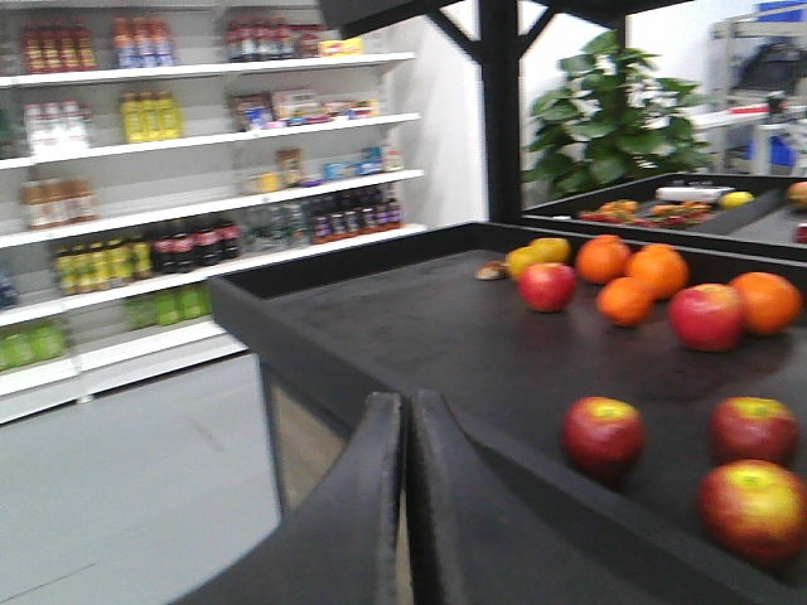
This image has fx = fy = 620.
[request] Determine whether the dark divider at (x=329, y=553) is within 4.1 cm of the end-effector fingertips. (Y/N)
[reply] N
